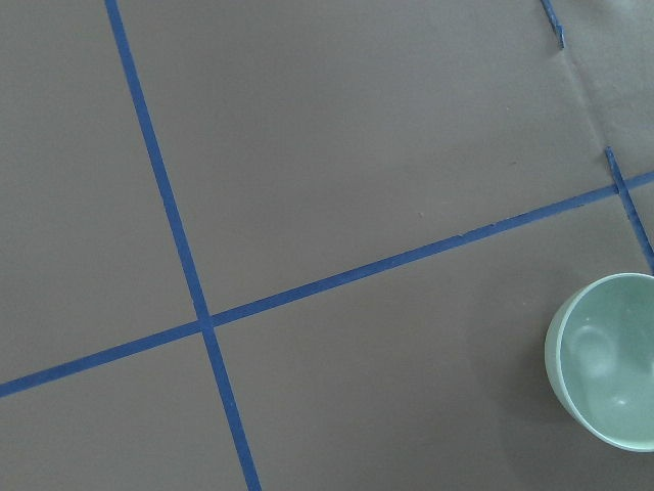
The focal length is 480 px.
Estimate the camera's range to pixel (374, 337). 15.9 inches
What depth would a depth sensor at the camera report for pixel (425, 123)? 17.2 inches
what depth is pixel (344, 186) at 16.6 inches
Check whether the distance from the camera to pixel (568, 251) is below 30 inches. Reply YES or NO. YES
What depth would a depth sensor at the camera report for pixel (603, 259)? 17.2 inches
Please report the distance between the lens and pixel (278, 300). 15.8 inches
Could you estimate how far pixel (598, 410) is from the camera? 16.0 inches
